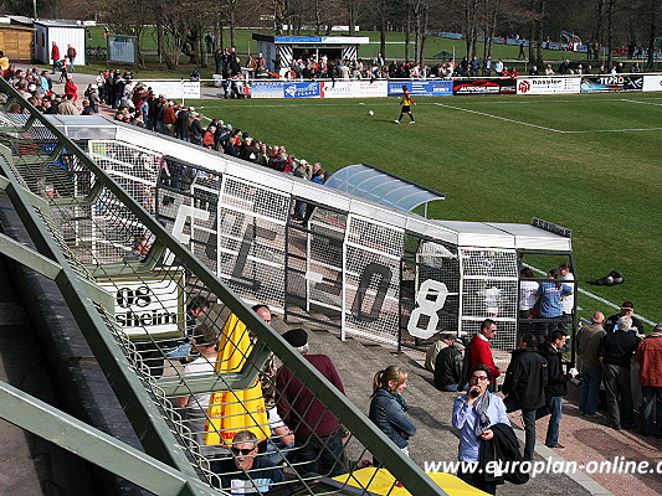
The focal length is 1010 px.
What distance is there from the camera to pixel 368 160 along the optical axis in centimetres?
3413

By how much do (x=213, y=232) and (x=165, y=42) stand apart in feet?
205

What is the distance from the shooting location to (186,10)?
66096 millimetres

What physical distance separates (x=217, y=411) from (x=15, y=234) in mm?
2204

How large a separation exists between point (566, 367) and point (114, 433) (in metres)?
12.5

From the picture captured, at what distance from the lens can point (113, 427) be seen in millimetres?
4540

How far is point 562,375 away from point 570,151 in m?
26.2

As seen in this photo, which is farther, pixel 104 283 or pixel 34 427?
pixel 104 283

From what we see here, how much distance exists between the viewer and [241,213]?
52.7ft

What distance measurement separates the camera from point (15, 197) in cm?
688

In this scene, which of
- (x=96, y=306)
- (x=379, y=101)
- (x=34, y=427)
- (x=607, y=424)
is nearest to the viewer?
(x=34, y=427)

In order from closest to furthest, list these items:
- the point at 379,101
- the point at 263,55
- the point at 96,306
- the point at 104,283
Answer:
the point at 96,306 → the point at 104,283 → the point at 379,101 → the point at 263,55

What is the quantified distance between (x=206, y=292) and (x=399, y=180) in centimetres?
1397

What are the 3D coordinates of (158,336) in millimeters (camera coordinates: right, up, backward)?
(-1040, -535, -6098)

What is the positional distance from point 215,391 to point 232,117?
3900cm

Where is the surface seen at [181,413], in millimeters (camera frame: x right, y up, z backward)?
(-765, -851, -5193)

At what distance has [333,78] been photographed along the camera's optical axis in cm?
5319

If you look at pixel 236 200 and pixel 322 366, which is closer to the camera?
pixel 322 366

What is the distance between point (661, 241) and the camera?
24618 mm

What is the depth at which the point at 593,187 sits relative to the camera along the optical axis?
30978 millimetres

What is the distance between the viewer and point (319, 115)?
4490cm

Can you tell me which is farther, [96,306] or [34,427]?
[96,306]

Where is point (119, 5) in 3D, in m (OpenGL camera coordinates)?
(-13.65, 15.70, -65.46)
